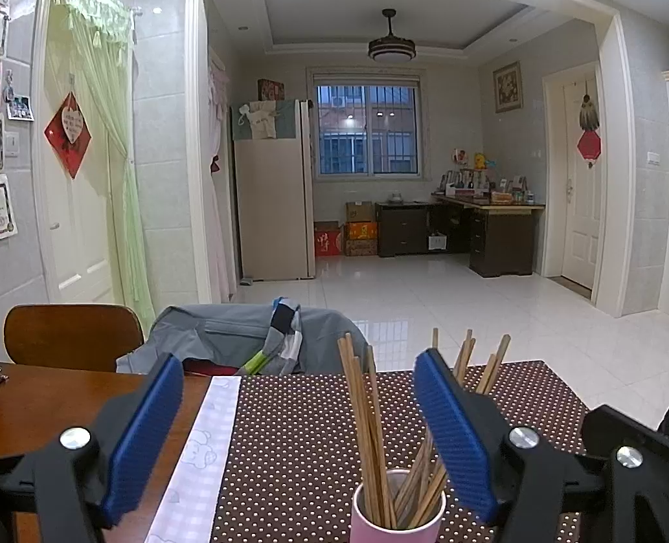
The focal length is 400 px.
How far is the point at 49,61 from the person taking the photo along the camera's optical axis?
1.140 meters

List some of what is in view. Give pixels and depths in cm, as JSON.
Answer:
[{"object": "tabletop", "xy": [47, 404], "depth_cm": 55.1}, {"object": "pink cup", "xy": [393, 534], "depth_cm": 26.3}]

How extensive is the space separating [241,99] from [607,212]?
3615 mm

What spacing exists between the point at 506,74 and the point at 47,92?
434.7cm

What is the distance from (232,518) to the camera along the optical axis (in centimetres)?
38.5

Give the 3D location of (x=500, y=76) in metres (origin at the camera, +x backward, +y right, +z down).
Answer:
(-3.905, 1.965, -2.202)

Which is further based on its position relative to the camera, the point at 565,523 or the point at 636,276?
the point at 636,276

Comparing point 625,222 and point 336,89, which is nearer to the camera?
point 625,222

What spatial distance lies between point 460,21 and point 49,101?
3689 mm

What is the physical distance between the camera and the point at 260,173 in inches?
141.24

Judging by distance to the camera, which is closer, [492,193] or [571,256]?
[571,256]

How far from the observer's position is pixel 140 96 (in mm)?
1967

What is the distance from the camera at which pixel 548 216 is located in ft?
11.064

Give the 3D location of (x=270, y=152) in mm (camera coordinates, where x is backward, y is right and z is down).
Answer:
(-3552, -585, -1106)

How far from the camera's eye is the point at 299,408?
613 millimetres

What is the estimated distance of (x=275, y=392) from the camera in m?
0.659

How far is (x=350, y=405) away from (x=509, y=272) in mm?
3528

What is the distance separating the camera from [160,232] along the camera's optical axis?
86.10 inches
